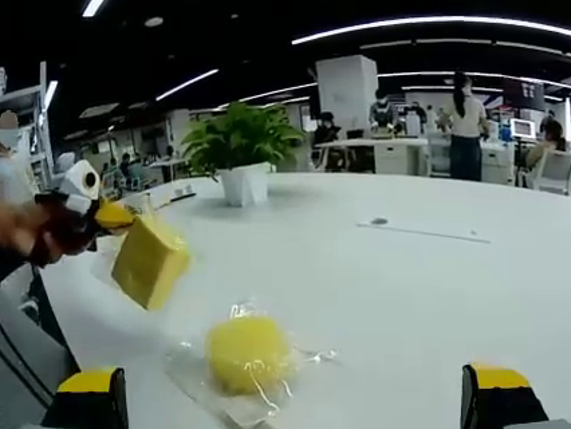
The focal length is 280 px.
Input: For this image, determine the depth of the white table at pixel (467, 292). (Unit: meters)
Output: around 0.314 meters
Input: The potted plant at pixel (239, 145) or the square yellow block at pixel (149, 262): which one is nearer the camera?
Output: the square yellow block
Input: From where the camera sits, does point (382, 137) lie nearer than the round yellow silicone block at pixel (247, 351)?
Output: no
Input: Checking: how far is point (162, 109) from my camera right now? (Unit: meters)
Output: around 5.683 meters
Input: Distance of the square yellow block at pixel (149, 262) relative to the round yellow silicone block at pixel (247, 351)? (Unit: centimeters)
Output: around 13.3 centimeters
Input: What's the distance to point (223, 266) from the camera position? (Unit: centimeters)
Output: around 49.9 centimeters
